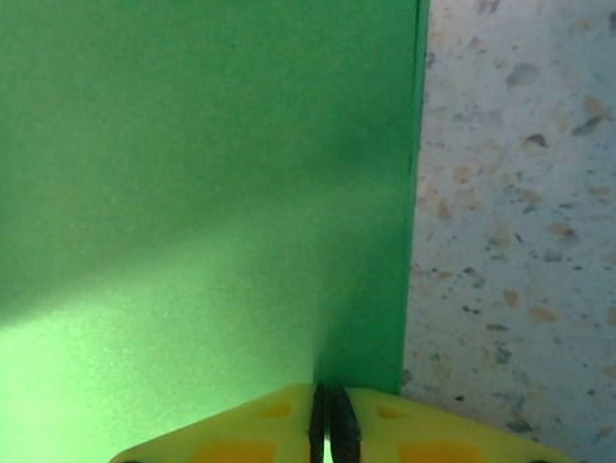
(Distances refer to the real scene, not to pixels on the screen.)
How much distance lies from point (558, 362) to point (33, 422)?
0.16 m

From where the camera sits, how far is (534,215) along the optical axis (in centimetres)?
6.4

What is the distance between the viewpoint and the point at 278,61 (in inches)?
3.08

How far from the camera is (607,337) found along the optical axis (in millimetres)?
64

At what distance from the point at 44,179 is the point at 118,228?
2.8 centimetres

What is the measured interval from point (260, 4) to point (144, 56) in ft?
0.09

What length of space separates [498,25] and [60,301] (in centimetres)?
12.4

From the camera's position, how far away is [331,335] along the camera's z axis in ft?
0.29

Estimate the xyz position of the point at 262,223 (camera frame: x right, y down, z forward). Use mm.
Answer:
(-8, -1, 89)

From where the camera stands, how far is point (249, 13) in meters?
0.08

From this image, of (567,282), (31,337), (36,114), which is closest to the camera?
(567,282)

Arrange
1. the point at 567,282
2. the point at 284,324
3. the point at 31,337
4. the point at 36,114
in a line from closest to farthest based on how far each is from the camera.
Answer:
the point at 567,282 → the point at 284,324 → the point at 36,114 → the point at 31,337

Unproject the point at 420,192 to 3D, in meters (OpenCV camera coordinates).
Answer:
(0.016, -0.006, 0.072)

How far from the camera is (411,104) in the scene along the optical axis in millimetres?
69

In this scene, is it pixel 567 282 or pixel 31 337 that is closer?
pixel 567 282

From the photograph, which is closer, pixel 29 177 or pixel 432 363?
pixel 432 363

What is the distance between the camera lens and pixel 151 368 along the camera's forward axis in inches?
4.75

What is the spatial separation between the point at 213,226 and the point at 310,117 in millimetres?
30

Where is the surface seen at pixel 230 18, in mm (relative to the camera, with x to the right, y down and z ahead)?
(-12, -34, 81)

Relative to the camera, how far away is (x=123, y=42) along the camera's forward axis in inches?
3.78

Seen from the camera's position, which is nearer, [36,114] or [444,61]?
[444,61]

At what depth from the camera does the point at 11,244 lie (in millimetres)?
142

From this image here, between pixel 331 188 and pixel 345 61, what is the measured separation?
19 millimetres
